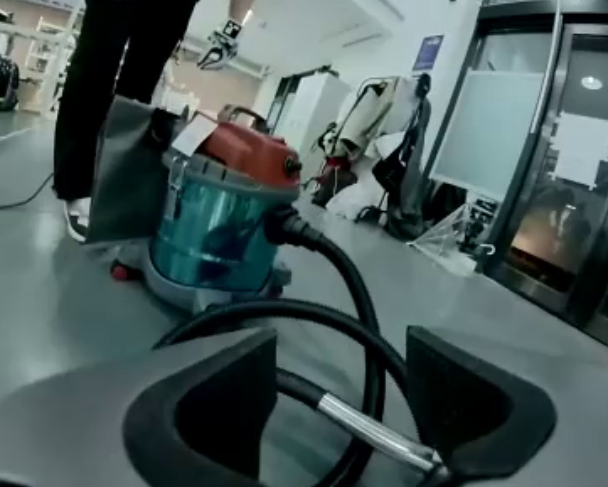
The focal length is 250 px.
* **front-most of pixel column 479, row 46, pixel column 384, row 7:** Pixel column 479, row 46.
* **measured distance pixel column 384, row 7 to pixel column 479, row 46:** 1.33 m.
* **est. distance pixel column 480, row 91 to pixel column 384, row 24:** 1.61 m.
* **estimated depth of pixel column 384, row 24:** 2.44 m.
